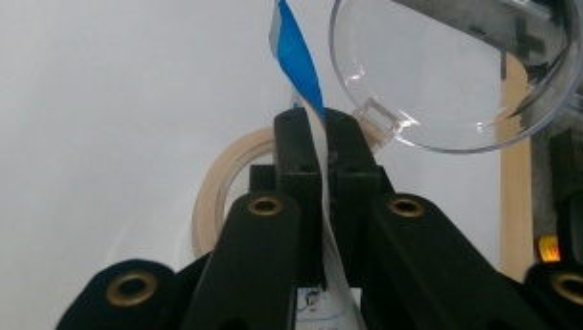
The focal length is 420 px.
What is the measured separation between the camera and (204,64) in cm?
28.0

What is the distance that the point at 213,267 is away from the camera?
0.063 metres

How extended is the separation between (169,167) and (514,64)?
33.3cm

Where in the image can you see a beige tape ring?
[225,181]

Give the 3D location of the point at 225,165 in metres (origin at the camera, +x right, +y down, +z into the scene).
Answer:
(-0.025, 0.000, 0.156)

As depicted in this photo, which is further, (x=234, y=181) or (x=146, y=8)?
(x=146, y=8)

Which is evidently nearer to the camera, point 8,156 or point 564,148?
point 8,156

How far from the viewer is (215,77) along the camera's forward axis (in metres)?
0.278

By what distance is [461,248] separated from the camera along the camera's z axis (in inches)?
2.68

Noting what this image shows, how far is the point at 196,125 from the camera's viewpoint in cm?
26.1

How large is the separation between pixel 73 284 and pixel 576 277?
213 mm

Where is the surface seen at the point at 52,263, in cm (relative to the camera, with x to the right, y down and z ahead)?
(-12.1, 5.0, 20.8)

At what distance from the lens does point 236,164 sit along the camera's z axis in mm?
158

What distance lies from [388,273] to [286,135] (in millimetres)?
49

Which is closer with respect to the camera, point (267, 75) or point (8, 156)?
point (8, 156)

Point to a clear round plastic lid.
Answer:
(461, 31)

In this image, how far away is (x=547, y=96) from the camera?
13.2 cm

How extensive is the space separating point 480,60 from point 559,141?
121.3 centimetres

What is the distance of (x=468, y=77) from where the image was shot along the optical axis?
1.159ft
